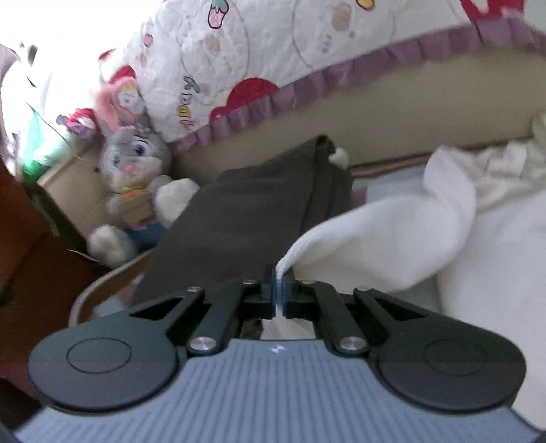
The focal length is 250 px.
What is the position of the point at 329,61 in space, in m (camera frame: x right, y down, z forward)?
(0.090, -0.259, 0.361)

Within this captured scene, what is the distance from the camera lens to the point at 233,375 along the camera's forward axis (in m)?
0.052

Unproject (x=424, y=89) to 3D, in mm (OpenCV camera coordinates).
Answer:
(246, -212, 332)

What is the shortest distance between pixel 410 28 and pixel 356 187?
300 mm

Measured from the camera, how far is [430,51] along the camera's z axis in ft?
0.922

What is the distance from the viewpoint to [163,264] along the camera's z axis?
13.58 inches

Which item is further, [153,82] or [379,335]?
[153,82]

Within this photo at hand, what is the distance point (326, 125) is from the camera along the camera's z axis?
1.480 ft

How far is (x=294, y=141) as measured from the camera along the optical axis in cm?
50.2

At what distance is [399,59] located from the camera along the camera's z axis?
31.4cm

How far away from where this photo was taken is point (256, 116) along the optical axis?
486mm

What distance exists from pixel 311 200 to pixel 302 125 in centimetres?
21.7

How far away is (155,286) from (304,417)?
1.127 ft

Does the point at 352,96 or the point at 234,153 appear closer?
the point at 352,96

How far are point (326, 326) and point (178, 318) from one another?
1.82 inches

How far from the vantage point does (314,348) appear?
62mm

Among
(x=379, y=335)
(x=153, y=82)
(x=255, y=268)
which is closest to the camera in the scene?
(x=379, y=335)

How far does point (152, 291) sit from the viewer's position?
0.325m

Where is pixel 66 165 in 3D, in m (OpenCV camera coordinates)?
(-0.584, -0.149, 0.534)

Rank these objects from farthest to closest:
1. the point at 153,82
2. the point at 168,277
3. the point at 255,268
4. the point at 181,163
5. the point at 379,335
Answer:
the point at 181,163
the point at 153,82
the point at 168,277
the point at 255,268
the point at 379,335

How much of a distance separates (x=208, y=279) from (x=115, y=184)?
438mm

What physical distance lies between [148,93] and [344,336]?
67.4 centimetres
